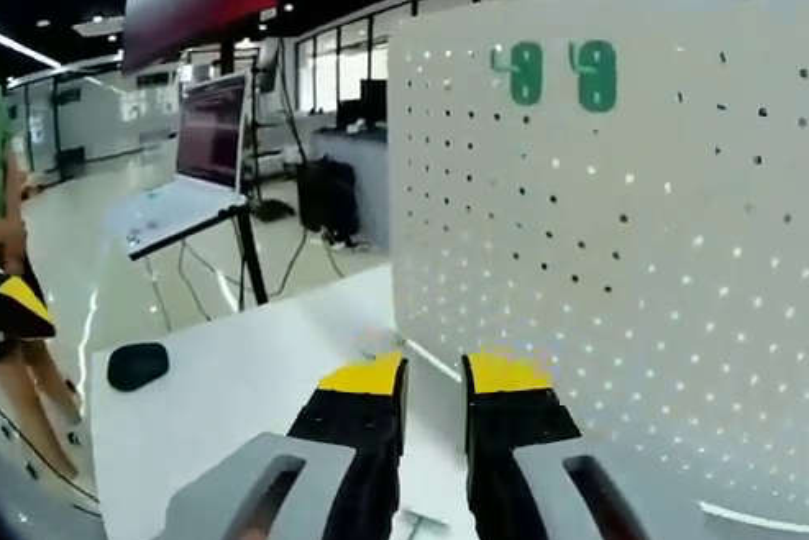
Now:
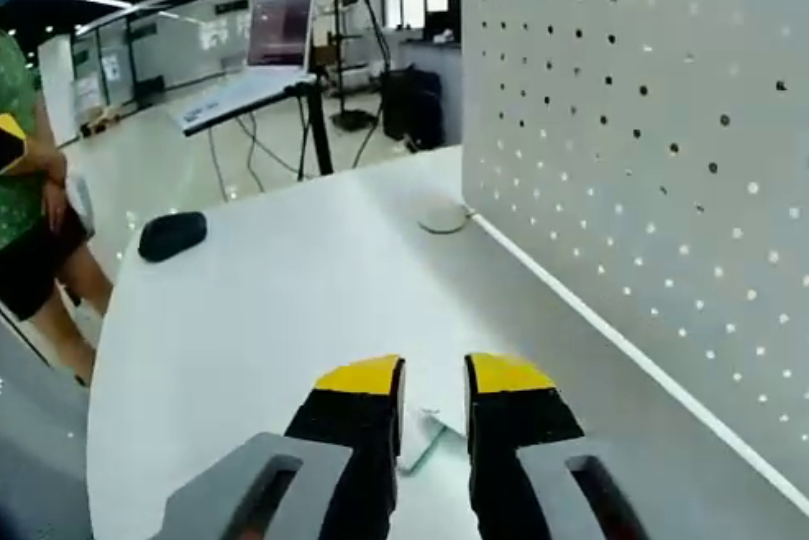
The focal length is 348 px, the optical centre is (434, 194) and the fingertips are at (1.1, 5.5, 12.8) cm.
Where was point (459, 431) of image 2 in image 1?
[435, 518]
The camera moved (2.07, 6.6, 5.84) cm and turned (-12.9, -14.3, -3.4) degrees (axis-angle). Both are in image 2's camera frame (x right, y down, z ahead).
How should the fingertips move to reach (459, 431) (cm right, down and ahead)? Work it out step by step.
In image 1: (435, 518)
Lens distortion: too large to triangulate
Depth by eye ~ 17.0 cm
Right of the camera ~ 1.5 cm
Down from the camera ~ 14.1 cm
Offset = (right, down, depth) - fingertips = (1.5, 14.1, 17.0) - (1.1, 5.5, 12.8) = (0.4, 8.6, 4.2) cm
Is that point where the fingertips would close? no
